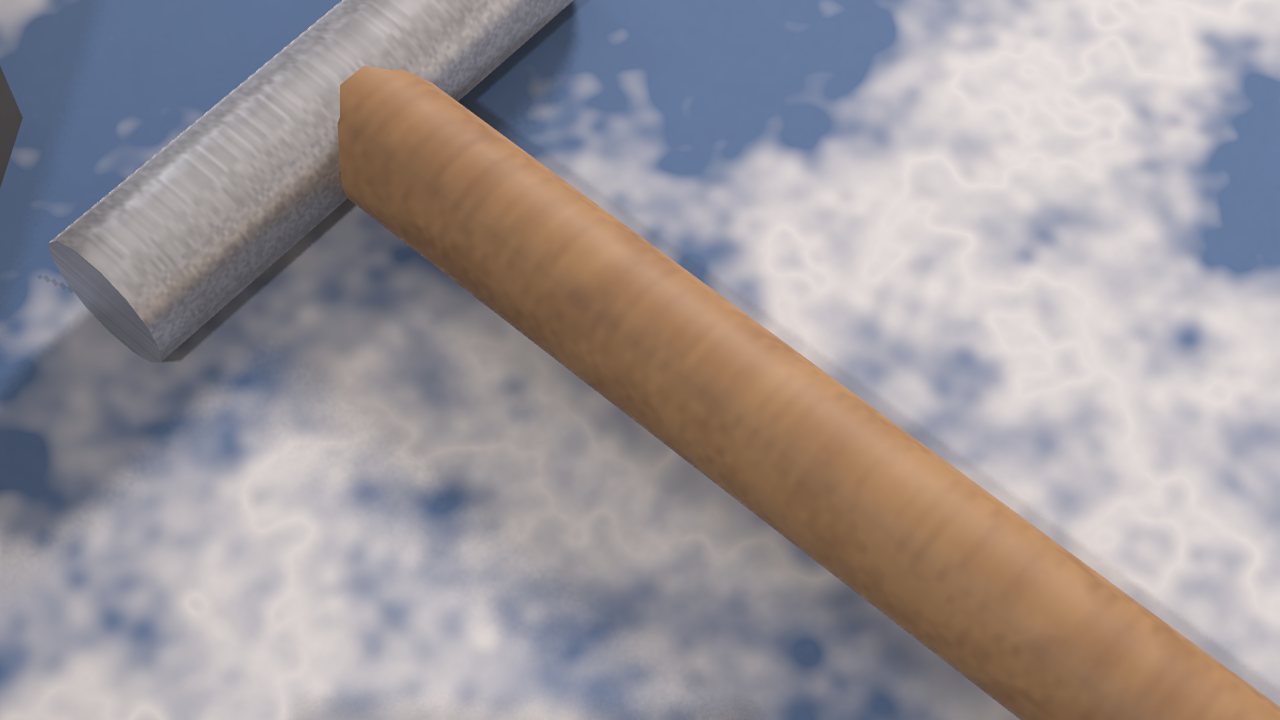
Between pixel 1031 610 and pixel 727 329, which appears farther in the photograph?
pixel 727 329

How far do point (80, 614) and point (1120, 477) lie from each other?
0.17 meters

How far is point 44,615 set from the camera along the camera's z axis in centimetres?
33.6

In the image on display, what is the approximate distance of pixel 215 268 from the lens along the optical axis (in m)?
0.35

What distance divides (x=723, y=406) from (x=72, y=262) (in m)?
0.11

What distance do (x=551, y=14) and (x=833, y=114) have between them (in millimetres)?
55

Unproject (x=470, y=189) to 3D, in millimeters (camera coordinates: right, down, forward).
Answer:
(-28, -28, 346)

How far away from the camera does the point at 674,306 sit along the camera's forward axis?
334 millimetres

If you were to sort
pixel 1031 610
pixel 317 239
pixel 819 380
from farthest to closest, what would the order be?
1. pixel 317 239
2. pixel 819 380
3. pixel 1031 610

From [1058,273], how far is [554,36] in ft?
0.34

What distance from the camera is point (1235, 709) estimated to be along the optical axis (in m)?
0.30

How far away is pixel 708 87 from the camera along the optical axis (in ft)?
1.27

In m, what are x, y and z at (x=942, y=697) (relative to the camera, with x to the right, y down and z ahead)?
(0.048, 0.053, 0.328)

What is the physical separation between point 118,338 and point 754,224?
113mm

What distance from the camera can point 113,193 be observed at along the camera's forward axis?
347 mm

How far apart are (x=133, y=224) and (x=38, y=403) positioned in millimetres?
38

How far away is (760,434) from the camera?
325 mm

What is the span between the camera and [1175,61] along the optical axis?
39.1 centimetres

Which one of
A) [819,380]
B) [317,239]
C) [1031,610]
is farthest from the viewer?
[317,239]

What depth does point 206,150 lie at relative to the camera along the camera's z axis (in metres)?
0.35

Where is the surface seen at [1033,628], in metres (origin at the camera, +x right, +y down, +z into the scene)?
(0.058, 0.040, 0.308)

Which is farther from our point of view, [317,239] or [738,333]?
[317,239]

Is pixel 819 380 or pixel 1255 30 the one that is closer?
pixel 819 380
